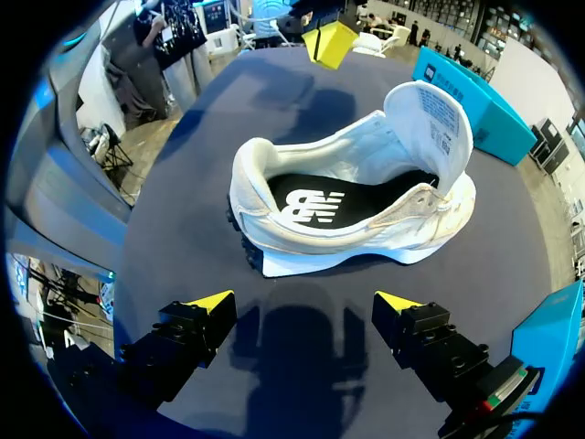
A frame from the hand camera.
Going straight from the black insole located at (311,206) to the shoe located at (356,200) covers 1.7 inches.
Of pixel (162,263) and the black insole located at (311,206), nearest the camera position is the black insole located at (311,206).
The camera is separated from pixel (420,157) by 5.0 inches.
